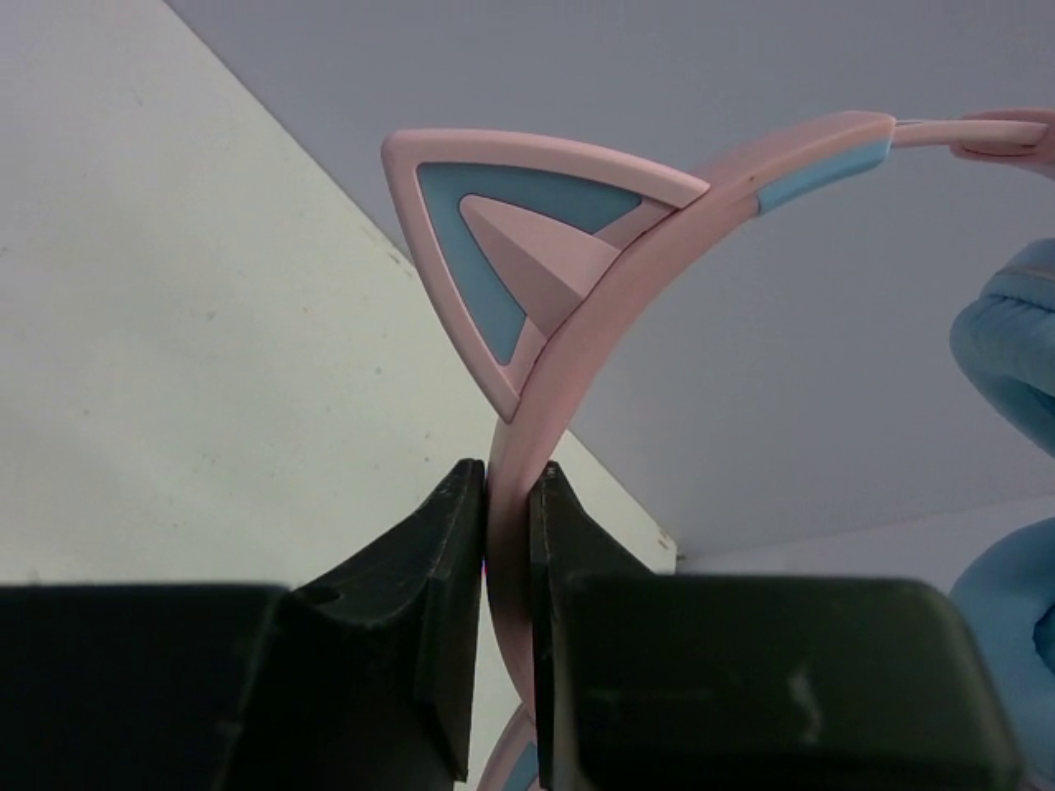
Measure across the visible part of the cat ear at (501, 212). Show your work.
Actual size ≈ 4.1 cm
Opposite edges: (406, 131), (591, 289)
Size in the image = √((591 - 406)² + (289 - 131)²) = 243 px
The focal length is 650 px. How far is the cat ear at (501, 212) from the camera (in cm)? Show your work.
Distance from the camera = focal length × actual size / size in the image = 650 × 4.1 / 243 = 11.0 cm
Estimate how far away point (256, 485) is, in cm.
53.7
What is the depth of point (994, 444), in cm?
80.3
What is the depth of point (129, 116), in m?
0.542
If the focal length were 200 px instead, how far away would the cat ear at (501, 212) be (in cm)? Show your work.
Distance from the camera = focal length × actual size / size in the image = 200 × 4.1 / 243 = 3.4 cm
